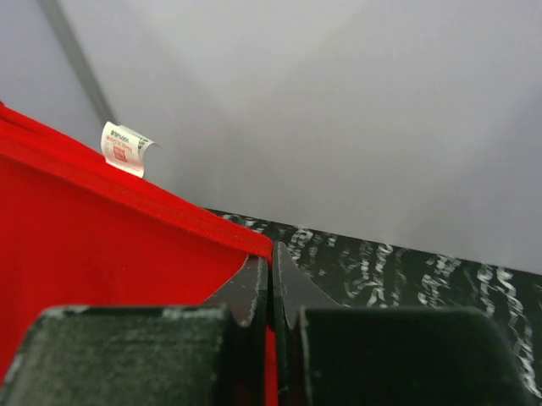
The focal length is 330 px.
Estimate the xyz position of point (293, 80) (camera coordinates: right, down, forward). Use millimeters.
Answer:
(37, -247, 648)

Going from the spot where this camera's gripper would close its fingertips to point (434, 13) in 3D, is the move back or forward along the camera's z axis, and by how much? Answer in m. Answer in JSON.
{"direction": "forward", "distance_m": 0.345}

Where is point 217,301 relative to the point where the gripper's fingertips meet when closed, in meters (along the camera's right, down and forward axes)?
(-0.012, 0.004, -0.067)

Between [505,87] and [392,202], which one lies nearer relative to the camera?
[505,87]

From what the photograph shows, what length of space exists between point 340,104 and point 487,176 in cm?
31.0

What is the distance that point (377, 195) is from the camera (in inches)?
29.65

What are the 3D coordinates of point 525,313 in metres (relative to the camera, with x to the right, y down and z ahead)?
(0.502, 0.214, 0.656)

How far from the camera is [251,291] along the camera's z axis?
3.52 inches

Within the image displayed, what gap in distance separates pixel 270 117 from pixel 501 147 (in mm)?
444

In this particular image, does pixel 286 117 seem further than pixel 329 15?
Yes

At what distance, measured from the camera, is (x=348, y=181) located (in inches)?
29.79

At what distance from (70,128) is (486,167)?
37.10 inches

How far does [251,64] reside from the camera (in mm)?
658

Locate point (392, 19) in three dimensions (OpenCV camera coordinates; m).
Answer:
(0.187, -0.297, 0.519)

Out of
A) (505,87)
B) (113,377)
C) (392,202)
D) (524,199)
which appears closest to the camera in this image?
(113,377)

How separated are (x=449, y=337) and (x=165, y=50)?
0.81 m

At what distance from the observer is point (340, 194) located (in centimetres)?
79.3

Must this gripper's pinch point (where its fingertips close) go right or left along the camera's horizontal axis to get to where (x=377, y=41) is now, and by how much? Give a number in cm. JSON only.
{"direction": "right", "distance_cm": 17.3}

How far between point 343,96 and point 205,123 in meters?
0.35

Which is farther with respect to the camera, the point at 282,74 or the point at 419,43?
the point at 282,74

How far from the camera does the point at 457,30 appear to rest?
0.50 meters

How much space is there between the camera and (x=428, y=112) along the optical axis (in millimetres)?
588

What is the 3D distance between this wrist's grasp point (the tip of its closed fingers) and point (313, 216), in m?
0.73

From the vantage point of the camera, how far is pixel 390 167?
2.267 feet

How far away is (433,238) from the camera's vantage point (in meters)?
0.77

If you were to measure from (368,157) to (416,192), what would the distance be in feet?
0.42

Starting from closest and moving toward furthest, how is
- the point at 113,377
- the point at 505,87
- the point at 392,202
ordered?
the point at 113,377 → the point at 505,87 → the point at 392,202
